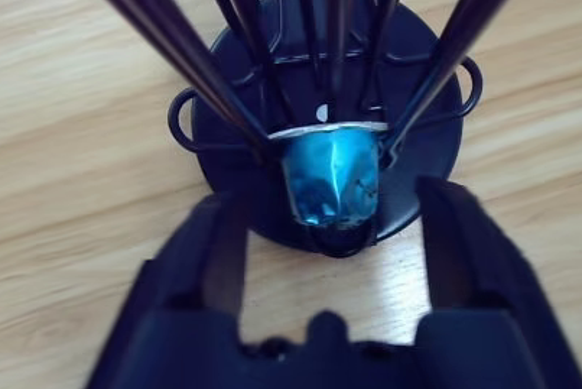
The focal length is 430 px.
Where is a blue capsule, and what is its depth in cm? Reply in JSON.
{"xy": [328, 181], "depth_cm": 13.2}
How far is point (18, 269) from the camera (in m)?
0.180
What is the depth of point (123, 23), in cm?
18.4
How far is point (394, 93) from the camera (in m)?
0.163
